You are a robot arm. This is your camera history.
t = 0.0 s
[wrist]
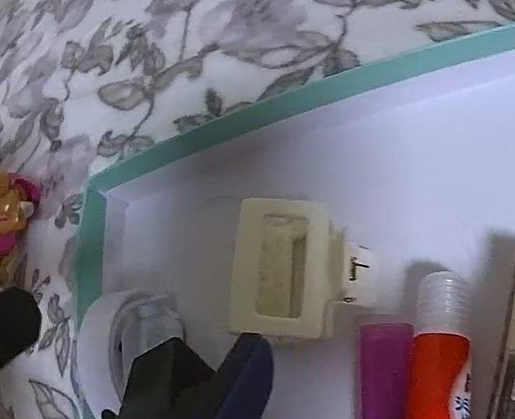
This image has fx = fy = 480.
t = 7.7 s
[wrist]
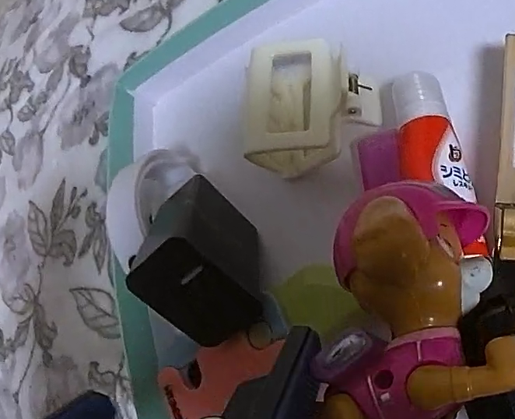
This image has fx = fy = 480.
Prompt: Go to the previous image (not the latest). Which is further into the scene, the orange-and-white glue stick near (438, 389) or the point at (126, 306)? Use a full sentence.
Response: Between the orange-and-white glue stick near (438, 389) and the point at (126, 306), the one lying at greater depth is the point at (126, 306).

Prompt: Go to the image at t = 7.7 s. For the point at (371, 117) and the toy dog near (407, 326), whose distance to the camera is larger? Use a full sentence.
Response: Of the two, the point at (371, 117) and the toy dog near (407, 326), the farther is the point at (371, 117).

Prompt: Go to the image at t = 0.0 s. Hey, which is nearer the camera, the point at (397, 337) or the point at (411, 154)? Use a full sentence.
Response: The point at (397, 337) and the point at (411, 154) differ in depth, and the closer of them is the point at (397, 337).

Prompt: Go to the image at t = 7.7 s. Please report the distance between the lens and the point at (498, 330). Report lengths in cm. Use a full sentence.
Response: From the lens, the point at (498, 330) is about 12.2 centimeters away.

